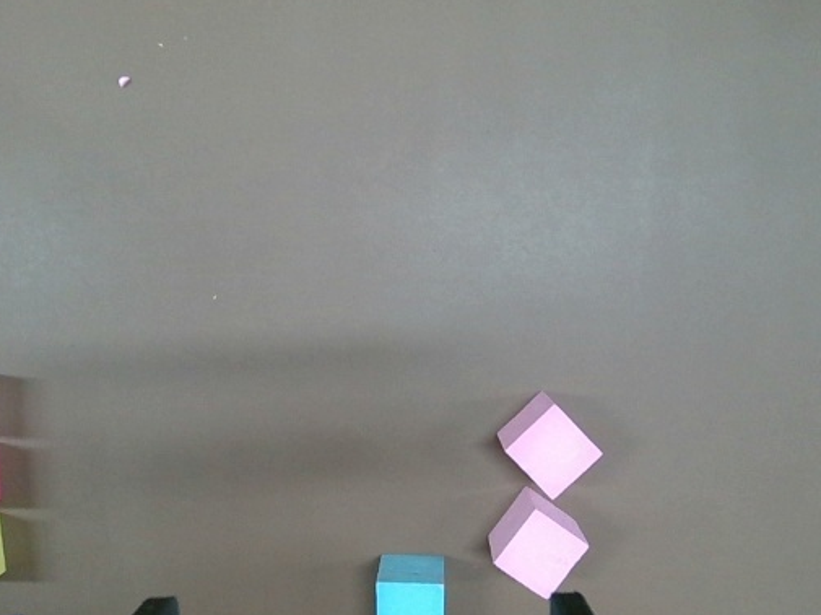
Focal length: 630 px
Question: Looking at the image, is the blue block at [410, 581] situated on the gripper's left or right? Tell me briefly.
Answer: Right for the blue block at [410, 581].

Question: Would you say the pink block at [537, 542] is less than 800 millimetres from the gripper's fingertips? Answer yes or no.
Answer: yes

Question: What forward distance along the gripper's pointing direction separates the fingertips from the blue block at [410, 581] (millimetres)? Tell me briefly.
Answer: Close to 383 millimetres.

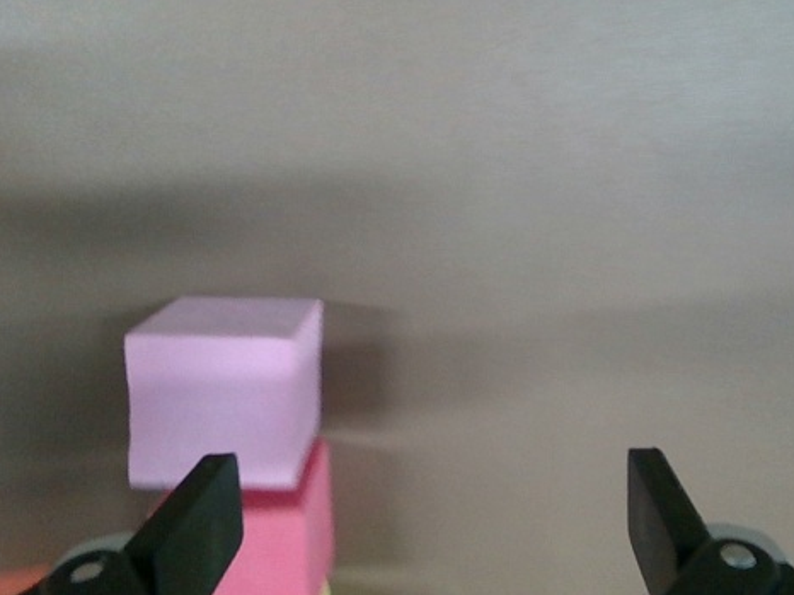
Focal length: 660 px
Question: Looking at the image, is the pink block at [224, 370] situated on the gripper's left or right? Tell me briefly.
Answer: Left for the pink block at [224, 370].

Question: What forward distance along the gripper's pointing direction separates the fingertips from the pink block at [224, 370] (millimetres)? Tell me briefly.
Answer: Close to 81 millimetres.

